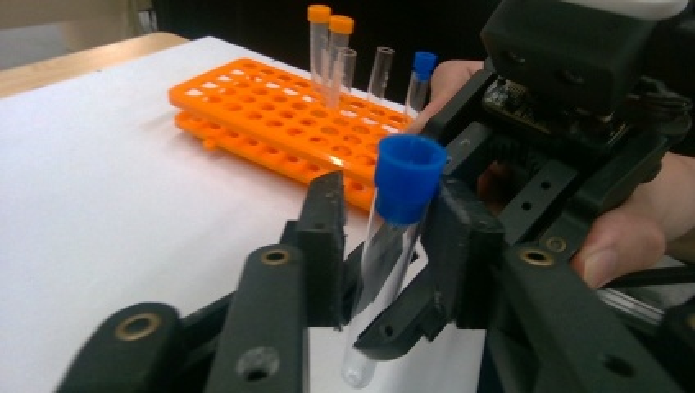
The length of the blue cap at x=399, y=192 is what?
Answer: 2.3 cm
